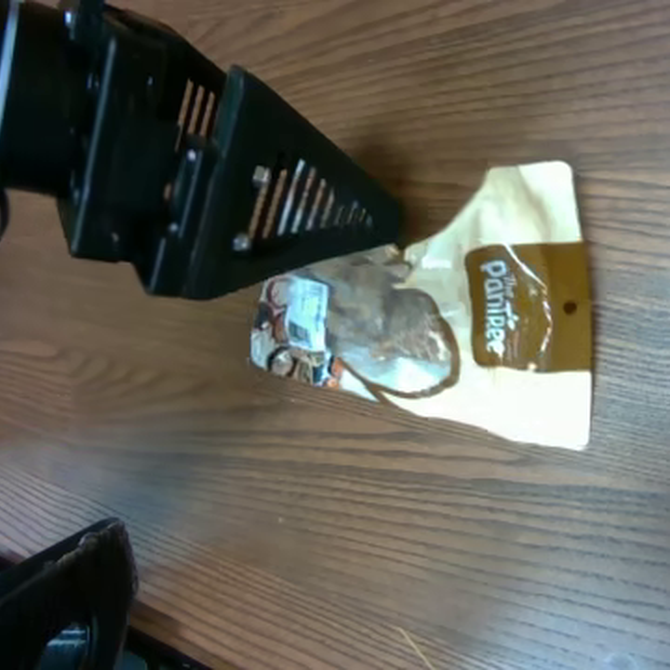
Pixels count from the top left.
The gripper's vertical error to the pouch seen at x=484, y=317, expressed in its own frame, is 58 mm down.
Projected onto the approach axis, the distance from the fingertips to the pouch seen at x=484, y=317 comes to 231 mm.
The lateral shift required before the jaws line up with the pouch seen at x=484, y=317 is 32 mm right.
